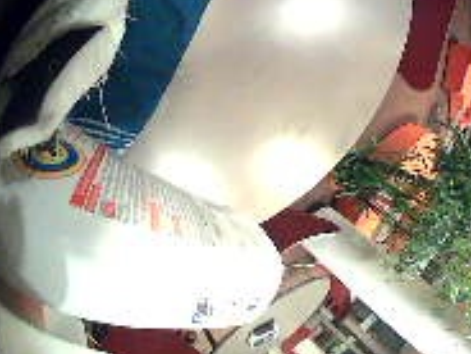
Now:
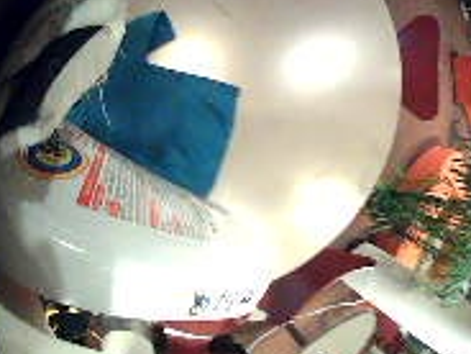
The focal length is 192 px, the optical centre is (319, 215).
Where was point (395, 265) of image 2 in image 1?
[355, 233]
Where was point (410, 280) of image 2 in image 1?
[369, 251]
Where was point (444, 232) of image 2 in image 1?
[407, 207]
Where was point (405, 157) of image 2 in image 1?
[382, 126]
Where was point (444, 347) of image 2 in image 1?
[393, 318]
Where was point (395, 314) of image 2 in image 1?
[349, 280]
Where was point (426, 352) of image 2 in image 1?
[370, 317]
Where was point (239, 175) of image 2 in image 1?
[192, 103]
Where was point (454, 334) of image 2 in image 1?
[404, 308]
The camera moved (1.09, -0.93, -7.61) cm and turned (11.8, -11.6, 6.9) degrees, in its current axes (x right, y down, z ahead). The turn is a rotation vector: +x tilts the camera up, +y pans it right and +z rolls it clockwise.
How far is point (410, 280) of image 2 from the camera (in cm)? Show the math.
In image 1: (369, 251)
Lens distortion: too large to triangulate
Depth by eye ≈ 156.9 cm
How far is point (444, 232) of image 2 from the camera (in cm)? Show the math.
In image 1: (407, 207)
Lens distortion: too large to triangulate
Depth by eye ≈ 110.9 cm
